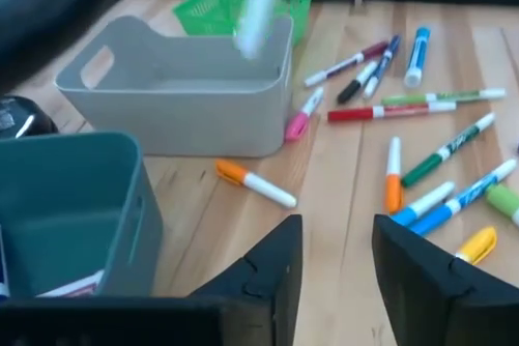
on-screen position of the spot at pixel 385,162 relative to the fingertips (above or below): above
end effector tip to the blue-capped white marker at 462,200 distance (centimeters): 20
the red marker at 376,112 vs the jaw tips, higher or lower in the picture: higher
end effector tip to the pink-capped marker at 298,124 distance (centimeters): 24
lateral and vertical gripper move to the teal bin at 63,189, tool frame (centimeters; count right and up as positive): (-20, -5)
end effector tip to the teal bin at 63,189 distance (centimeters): 26
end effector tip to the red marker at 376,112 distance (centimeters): 26
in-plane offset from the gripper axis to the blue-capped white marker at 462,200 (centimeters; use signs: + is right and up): (11, -6)
